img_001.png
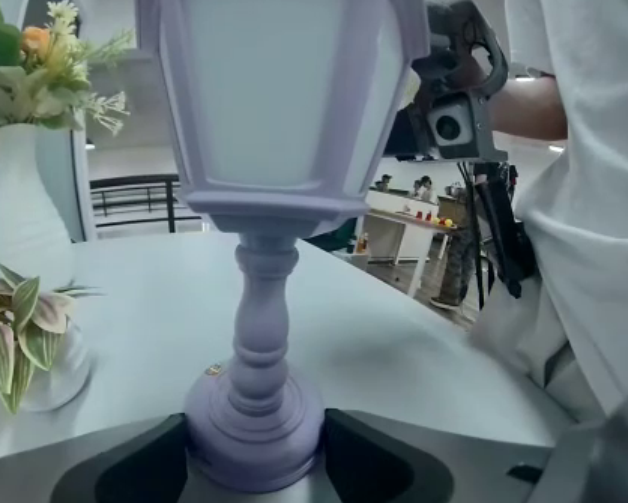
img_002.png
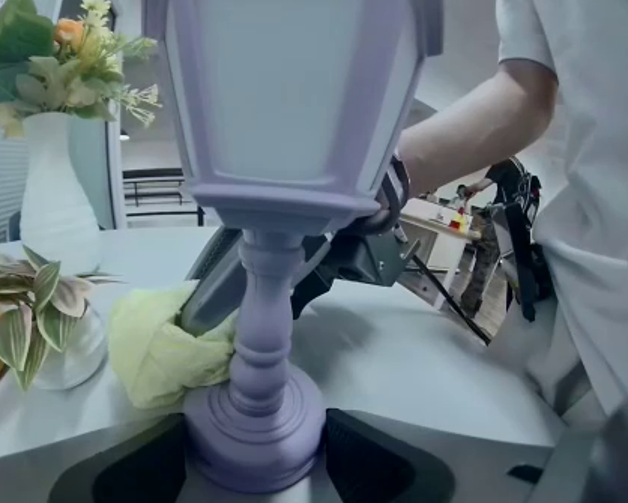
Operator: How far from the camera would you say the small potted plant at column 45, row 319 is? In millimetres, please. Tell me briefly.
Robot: Depth: 52 mm.
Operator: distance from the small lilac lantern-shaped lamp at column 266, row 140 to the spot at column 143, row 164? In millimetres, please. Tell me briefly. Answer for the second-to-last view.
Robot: Approximately 3508 mm.
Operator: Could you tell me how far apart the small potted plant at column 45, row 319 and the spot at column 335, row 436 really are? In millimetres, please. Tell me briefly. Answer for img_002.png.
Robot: The distance is about 136 mm.
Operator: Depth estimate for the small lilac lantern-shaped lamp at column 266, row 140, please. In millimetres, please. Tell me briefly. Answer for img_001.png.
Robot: Approximately 41 mm.
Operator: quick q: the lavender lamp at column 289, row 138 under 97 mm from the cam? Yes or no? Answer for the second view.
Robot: Yes
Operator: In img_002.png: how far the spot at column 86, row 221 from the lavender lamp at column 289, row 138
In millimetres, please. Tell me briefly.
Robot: 306 mm or so.
